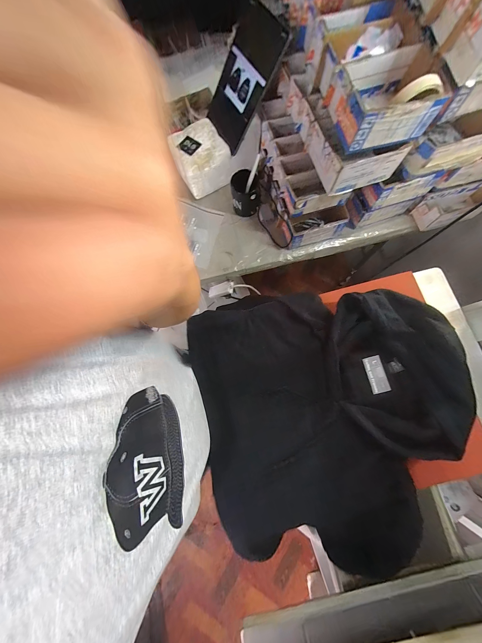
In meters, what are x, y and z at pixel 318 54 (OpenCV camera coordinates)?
(0.160, -0.550, 0.467)

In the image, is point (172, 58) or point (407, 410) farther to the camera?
point (172, 58)

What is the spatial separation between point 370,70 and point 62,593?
2.557 feet

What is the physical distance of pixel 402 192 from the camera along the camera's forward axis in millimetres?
565

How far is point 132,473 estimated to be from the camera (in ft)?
0.71

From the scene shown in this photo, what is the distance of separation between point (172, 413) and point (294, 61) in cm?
78.6

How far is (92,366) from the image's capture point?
0.614 ft

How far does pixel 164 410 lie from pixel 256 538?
0.36 meters

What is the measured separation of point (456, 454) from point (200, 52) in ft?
4.97

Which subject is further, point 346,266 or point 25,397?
point 346,266

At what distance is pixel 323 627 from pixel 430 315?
575mm

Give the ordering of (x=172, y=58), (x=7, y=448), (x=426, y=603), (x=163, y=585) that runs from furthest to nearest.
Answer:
(x=163, y=585), (x=172, y=58), (x=426, y=603), (x=7, y=448)

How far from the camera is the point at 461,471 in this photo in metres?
0.41

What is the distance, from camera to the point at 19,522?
0.427ft

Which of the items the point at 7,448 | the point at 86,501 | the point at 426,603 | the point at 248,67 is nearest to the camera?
the point at 7,448

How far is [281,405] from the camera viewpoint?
18.06 inches

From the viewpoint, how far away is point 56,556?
5.58 inches

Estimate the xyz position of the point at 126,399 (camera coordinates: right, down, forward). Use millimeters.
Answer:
(-108, 74, 215)

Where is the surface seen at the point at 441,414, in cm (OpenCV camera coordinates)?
(35.1, 16.3, 39.6)

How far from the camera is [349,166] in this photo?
0.46 meters

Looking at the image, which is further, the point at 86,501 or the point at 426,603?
the point at 426,603

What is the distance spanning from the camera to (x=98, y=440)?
18.1 cm

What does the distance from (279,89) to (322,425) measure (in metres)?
0.80
